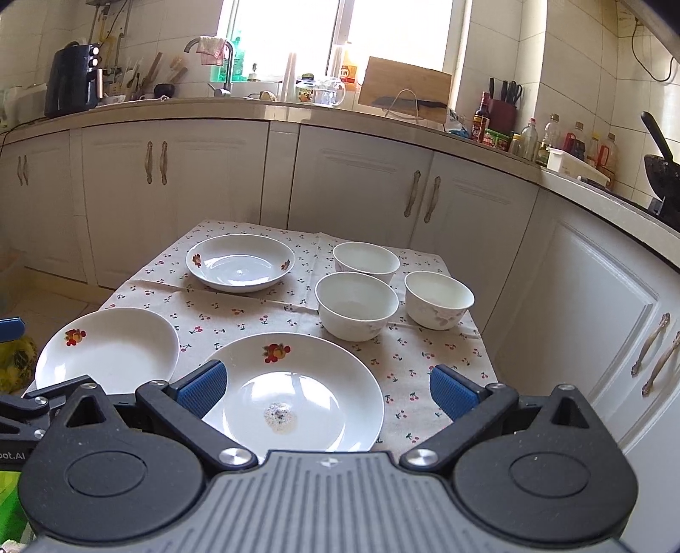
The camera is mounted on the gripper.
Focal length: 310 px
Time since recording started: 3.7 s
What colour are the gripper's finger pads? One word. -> Blue
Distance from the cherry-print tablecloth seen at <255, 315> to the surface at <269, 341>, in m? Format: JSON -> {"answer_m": 0.093}
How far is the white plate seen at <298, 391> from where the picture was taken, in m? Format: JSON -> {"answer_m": 0.317}
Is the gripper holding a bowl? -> No, the gripper isn't holding a bowl.
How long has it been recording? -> 3.7 s
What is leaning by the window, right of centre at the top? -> It is a wooden cutting board.
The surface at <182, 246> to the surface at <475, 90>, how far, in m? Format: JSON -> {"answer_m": 1.308}
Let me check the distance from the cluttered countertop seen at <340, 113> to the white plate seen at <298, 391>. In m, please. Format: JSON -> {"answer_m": 0.703}
